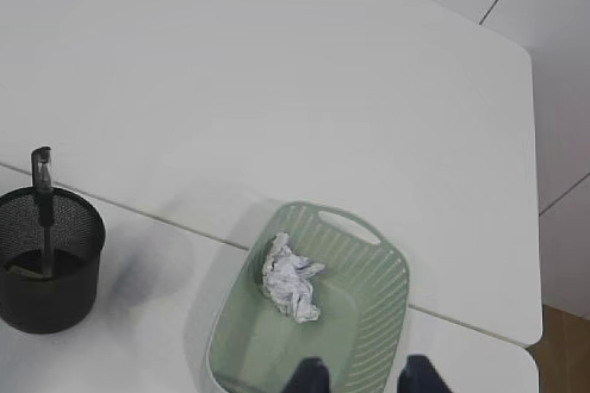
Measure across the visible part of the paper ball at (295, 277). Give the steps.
Real size ≈ 5.7 cm
Edge pixels: (274, 304), (310, 260)
Size in pixels = sqrt((310 - 274)^2 + (304 - 260)^2) = 57 px
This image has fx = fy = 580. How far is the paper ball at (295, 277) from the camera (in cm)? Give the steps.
Distance from the camera = focal length * real size / size in pixels = 580 * 5.7 / 57 = 58.0 cm
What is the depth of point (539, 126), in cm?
118.8
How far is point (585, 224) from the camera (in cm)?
140.8
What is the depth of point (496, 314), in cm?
71.1
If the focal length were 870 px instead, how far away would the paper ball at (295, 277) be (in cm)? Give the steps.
Distance from the camera = focal length * real size / size in pixels = 870 * 5.7 / 57 = 87.0 cm
